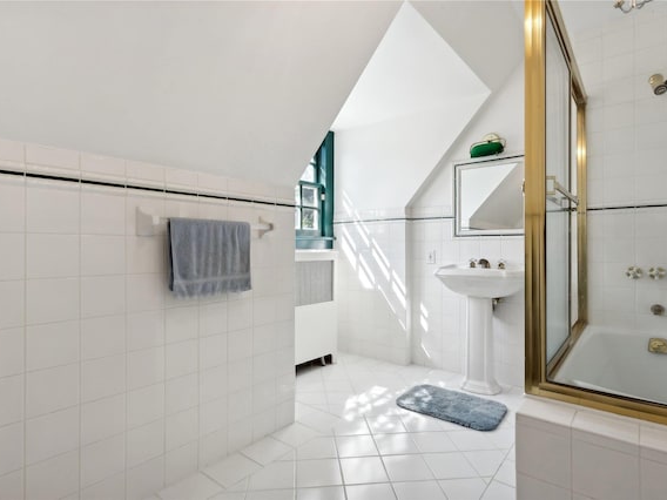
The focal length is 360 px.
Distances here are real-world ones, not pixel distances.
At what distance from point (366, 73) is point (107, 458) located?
8.71 feet

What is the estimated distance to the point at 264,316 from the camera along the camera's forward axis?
2.07 meters

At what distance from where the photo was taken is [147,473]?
5.14ft

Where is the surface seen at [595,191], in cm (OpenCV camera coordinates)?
(167, -37, 226)

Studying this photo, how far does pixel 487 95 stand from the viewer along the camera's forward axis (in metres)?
2.72

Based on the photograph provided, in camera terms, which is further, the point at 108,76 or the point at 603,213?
the point at 603,213

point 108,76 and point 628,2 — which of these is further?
point 628,2

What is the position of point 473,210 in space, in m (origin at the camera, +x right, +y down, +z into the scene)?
(1.17, -0.33, 2.95)

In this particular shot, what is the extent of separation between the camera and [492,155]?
282 centimetres

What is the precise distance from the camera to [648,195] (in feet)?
7.05

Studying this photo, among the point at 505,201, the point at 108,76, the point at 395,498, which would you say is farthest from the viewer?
the point at 505,201

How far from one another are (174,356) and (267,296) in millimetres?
590

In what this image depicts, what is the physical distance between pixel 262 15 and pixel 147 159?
0.76 metres

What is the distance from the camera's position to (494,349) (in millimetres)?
2848

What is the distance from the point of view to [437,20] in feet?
6.54

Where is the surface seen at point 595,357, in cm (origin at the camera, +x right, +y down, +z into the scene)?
(138, 57, 186)

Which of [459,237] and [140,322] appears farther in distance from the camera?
[459,237]

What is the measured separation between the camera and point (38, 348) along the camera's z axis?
1278 millimetres

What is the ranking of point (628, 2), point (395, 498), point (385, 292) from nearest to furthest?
point (395, 498) → point (628, 2) → point (385, 292)

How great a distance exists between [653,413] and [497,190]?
2.03 metres

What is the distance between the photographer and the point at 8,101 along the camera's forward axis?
1.14 m

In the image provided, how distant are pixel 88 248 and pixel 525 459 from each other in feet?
5.67

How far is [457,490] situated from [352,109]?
2827 millimetres
